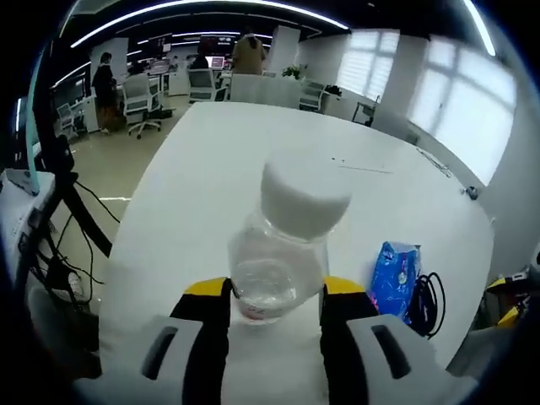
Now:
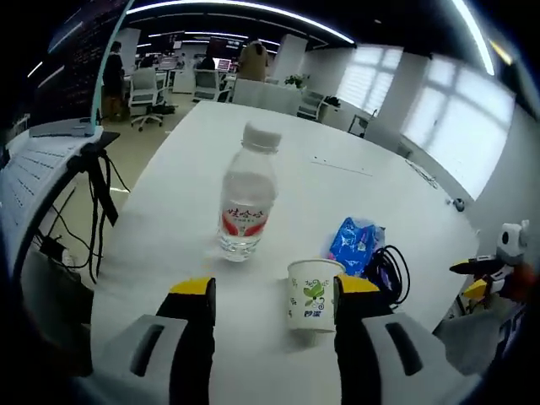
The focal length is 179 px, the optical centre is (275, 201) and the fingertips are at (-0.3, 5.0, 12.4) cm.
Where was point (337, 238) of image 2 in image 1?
[377, 271]
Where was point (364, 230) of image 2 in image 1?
[404, 257]
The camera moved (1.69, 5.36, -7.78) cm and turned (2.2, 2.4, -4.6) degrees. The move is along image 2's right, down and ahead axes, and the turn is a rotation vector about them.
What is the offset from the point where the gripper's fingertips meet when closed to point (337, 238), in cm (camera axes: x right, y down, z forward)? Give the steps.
Same point in image 1: (377, 271)
Lens distortion: too large to triangulate
Depth: about 28.2 cm
Right of the camera: about 10.4 cm
Down from the camera: about 6.2 cm
From the fingertips = (right, down, depth) - fingertips = (10.4, 6.2, 28.2) - (-0.3, 5.0, 12.4) = (10.7, 1.2, 15.8) cm
Between the fingers? no
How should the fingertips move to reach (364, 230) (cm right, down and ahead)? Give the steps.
Same point in image 1: (404, 257)
Lens distortion: too large to triangulate
Depth: about 29.2 cm
Right of the camera: about 16.3 cm
Down from the camera: about 5.3 cm
From the fingertips = (right, down, depth) - fingertips = (16.3, 5.3, 29.2) - (-0.3, 5.0, 12.4) = (16.6, 0.3, 16.8) cm
Between the fingers? no
